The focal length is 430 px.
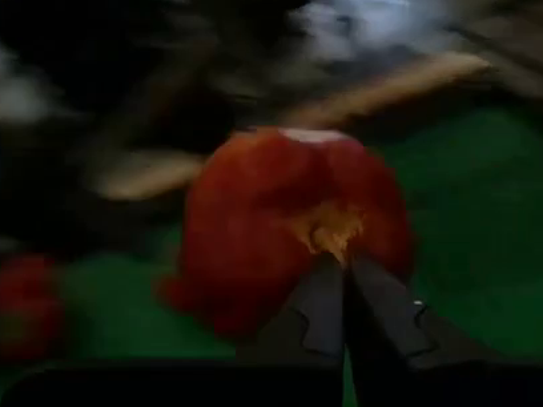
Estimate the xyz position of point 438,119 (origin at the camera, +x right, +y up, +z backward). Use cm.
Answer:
(21.9, 11.1, -55.2)

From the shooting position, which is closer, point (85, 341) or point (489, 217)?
point (489, 217)

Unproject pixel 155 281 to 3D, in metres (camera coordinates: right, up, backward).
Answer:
(-0.130, -0.087, -0.498)

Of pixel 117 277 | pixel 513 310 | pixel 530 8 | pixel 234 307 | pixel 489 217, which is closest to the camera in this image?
pixel 234 307

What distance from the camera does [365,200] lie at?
11.9 centimetres

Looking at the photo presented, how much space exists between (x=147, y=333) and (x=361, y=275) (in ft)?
1.293

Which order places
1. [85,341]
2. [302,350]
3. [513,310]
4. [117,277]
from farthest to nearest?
[117,277]
[85,341]
[513,310]
[302,350]

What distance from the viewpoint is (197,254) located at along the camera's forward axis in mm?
119

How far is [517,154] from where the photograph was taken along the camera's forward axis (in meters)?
0.443

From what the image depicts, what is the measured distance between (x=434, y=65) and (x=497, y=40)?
2.318 m

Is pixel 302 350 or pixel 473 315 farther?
pixel 473 315

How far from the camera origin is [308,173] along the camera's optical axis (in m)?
0.117

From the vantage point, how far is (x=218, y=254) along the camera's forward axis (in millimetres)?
115

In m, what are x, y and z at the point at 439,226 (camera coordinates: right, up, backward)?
(0.163, -0.022, -0.408)

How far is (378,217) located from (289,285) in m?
0.031

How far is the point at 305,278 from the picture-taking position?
3.47 inches

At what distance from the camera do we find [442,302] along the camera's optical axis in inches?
13.49

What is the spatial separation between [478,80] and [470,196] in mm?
221

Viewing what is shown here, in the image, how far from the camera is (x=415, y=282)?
367mm

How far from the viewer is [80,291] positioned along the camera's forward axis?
53.6cm

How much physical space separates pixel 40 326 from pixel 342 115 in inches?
17.88

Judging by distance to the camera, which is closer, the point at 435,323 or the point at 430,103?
the point at 435,323

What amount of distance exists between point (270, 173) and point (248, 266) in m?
0.025
